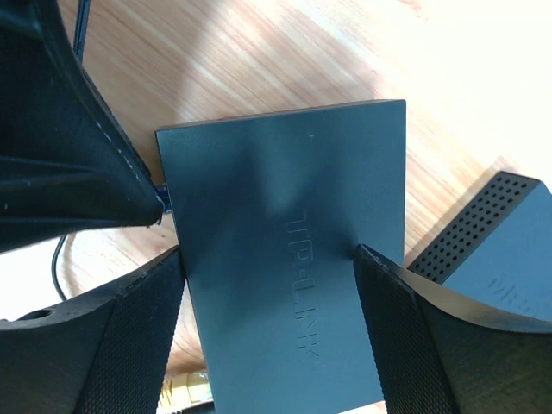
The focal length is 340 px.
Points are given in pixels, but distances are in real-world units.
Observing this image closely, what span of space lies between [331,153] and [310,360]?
10.1 cm

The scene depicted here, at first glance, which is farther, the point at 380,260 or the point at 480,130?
the point at 480,130

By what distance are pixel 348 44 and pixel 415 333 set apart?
0.396 feet

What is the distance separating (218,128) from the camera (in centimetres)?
12.2

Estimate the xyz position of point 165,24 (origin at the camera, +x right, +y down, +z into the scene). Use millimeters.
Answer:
(-42, -71, 129)

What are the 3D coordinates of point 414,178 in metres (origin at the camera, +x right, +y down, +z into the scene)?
(0.074, -0.014, 0.174)

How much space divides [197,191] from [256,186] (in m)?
0.02

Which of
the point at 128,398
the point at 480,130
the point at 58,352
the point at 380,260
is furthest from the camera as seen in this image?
the point at 480,130

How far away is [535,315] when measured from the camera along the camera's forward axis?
0.622 ft

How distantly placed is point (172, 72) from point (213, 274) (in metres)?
0.09

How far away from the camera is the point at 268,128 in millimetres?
125

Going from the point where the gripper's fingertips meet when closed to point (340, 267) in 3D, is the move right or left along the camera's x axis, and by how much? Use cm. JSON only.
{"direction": "right", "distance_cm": 3.2}

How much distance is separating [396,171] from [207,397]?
14.2cm

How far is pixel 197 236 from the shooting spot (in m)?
0.13

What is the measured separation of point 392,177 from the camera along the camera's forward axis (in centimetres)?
14.3

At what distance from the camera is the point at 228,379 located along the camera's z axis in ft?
0.51

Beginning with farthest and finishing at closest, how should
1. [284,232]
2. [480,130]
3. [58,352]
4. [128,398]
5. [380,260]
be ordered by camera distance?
[480,130], [284,232], [380,260], [128,398], [58,352]

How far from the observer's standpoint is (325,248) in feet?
0.48

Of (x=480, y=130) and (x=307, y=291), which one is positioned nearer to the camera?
(x=307, y=291)

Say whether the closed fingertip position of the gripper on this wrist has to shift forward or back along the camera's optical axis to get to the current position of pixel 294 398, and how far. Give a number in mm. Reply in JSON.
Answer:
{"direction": "forward", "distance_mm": 19}

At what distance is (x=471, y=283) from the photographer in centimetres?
17.1

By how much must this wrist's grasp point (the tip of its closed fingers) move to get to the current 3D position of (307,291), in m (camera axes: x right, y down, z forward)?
(0.017, 0.018, 0.002)

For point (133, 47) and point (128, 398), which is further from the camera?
point (133, 47)

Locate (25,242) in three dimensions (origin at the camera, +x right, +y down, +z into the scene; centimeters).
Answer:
(-7.0, 1.1, 9.4)

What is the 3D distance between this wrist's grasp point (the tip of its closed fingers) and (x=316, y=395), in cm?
8.4

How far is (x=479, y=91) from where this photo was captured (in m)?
0.17

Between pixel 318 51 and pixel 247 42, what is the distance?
0.03m
